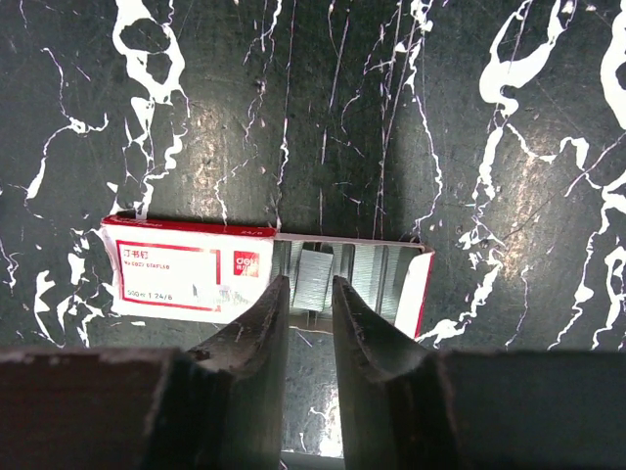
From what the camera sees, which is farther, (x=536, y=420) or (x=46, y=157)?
(x=46, y=157)

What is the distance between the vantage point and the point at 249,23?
0.431 feet

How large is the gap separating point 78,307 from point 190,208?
0.074m

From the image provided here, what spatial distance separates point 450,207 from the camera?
0.483ft

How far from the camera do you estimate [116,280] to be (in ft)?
0.505

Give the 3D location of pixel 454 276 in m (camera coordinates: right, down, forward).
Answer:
(0.056, 0.015, 0.156)

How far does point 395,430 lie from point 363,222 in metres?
0.101

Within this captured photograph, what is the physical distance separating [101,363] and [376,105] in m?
0.126

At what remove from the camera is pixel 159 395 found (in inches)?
1.47

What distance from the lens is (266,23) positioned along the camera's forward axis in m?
0.131

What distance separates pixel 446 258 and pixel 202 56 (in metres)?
0.119

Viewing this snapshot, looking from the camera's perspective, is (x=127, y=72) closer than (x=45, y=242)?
Yes

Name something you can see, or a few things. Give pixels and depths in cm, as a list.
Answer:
- box (187, 279): 15.1 cm

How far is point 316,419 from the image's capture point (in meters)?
0.183

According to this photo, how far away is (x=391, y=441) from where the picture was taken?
0.190ft

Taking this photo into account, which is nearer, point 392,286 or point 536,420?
point 536,420

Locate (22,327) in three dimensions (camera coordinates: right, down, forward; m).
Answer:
(-0.137, 0.041, 0.177)

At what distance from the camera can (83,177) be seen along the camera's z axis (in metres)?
0.152
